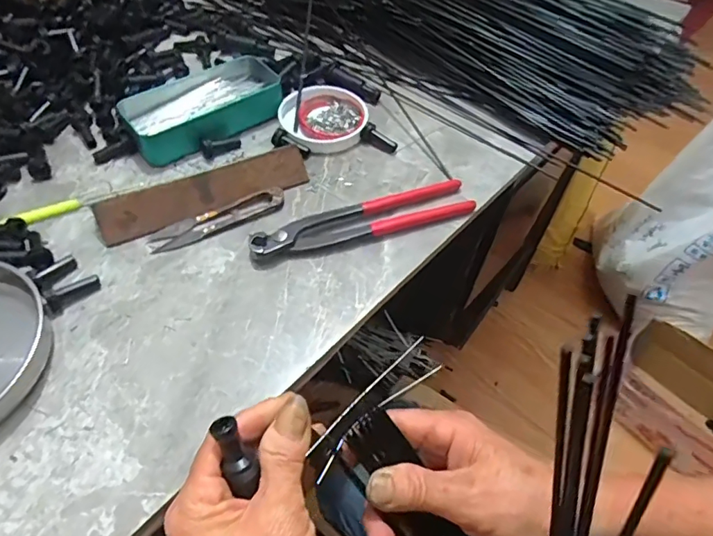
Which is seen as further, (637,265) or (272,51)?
(637,265)

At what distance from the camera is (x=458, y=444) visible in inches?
10.98

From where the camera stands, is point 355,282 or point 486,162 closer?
point 355,282

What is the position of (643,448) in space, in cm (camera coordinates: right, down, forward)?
(66.2, 41.5, 113.8)

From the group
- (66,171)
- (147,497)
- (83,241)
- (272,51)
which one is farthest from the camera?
(272,51)

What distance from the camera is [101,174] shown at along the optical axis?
0.467 metres

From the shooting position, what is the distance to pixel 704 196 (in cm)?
110.4

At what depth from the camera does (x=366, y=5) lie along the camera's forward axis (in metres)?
0.598

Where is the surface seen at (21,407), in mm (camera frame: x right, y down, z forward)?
(-224, 93, 330)

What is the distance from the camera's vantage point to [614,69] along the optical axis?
51.4 cm

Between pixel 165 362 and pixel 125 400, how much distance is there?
0.035 metres

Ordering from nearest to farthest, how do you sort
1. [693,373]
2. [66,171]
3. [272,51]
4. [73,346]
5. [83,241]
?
[73,346], [83,241], [66,171], [272,51], [693,373]

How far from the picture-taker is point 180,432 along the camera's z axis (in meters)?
0.322

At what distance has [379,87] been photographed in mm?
550

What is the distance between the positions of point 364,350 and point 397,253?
79.1 cm

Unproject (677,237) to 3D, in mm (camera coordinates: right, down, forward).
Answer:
(725, -70, 1116)

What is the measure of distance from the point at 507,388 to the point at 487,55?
873 mm

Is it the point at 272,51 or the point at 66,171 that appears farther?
the point at 272,51

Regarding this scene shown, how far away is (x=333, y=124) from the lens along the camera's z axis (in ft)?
1.683

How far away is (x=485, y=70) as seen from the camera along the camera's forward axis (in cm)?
55.3

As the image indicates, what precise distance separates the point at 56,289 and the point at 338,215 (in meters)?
0.225

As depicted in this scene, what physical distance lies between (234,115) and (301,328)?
0.251 metres

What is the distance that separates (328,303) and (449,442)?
0.147 m
